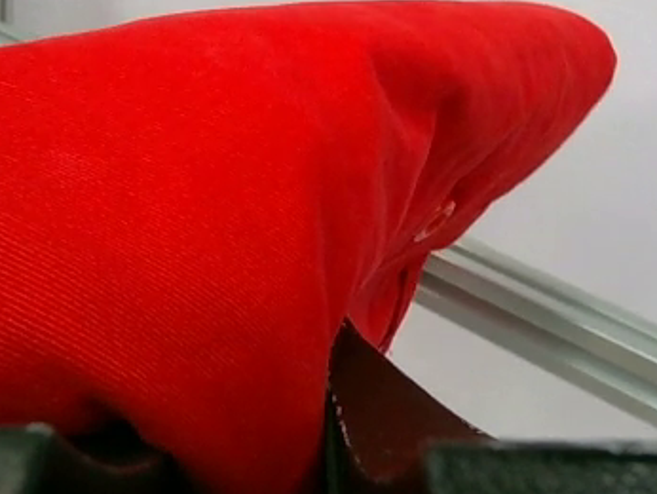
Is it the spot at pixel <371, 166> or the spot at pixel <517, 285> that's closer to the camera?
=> the spot at pixel <371, 166>
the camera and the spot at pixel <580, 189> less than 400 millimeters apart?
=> no
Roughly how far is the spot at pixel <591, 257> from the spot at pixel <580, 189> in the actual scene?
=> approx. 67 millimeters
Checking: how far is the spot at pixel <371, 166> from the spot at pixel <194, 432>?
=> approx. 46 millimeters
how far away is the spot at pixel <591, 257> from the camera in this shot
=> approx. 702 millimeters
